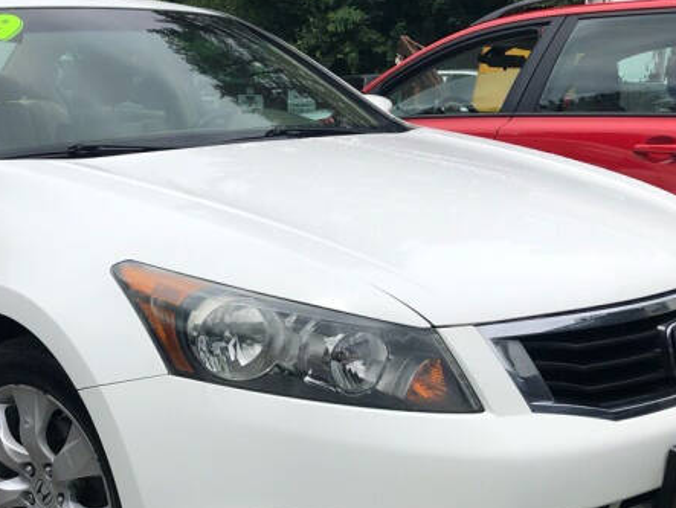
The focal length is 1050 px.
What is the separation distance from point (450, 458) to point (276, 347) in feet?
1.26

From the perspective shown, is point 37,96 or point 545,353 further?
point 37,96

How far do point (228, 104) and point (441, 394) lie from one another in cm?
161

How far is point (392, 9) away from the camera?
33.0m

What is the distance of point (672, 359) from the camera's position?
2283 mm

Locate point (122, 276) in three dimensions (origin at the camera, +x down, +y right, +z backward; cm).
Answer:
(5, -45, -215)

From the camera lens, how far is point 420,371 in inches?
78.7

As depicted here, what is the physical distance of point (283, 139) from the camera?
3.17m

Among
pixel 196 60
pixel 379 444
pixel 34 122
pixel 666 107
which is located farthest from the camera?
pixel 666 107

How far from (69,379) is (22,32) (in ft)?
4.67

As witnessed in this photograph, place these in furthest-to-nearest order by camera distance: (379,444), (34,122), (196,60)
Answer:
(196,60), (34,122), (379,444)

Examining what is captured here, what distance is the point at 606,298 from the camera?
2.21 meters

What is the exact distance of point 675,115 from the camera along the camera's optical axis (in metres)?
4.29

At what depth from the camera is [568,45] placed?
185 inches

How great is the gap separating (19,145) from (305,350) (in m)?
1.23

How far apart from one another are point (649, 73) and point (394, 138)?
5.03 ft

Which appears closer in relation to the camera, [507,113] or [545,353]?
[545,353]

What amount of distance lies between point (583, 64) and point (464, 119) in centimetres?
56

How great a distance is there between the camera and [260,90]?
349cm

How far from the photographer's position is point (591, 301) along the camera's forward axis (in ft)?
7.17

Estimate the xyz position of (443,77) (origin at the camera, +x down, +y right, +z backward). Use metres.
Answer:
(-0.85, 0.50, -5.21)

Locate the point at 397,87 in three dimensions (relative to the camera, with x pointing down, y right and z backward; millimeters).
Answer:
(-800, 281, -5210)

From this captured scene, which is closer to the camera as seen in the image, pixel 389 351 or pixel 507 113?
pixel 389 351
